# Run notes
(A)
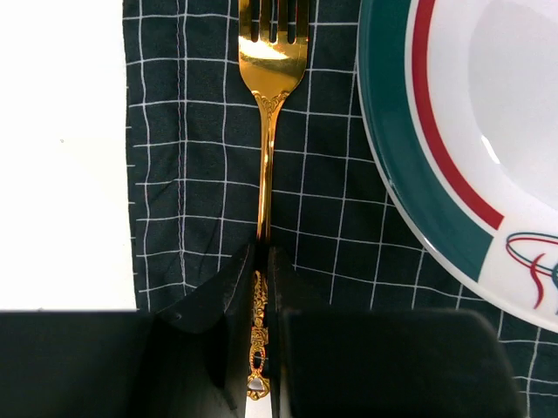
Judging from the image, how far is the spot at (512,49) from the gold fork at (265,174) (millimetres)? 94
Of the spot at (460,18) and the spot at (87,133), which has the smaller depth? spot at (460,18)
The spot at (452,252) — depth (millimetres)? 118
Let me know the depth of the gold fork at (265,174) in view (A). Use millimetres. 137
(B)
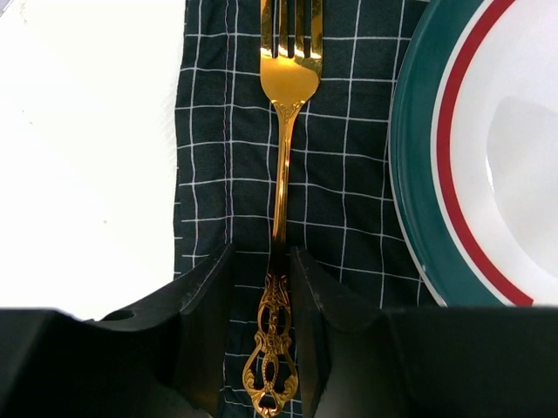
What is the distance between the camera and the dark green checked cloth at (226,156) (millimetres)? 142
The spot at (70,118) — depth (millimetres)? 157
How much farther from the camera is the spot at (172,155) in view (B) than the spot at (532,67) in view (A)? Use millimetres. 38
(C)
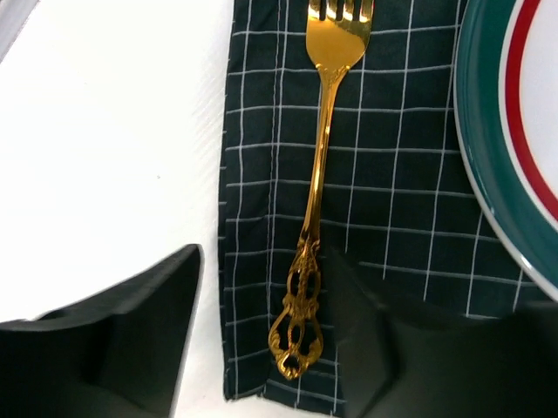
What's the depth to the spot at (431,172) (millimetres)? 133
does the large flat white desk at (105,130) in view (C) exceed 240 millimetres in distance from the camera No.
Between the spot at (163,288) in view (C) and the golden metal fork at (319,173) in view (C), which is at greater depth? golden metal fork at (319,173) in view (C)
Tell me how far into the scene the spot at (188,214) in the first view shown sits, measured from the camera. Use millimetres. 146
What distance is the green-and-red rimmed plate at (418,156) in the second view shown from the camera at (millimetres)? 121
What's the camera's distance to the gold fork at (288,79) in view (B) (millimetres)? 135
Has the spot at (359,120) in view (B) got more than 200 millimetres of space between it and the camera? No.
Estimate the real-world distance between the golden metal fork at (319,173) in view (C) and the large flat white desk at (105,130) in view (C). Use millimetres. 109
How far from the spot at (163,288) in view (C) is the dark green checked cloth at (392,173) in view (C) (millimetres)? 96
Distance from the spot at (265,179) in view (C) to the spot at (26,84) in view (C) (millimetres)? 140
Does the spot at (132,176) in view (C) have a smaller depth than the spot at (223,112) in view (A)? No.
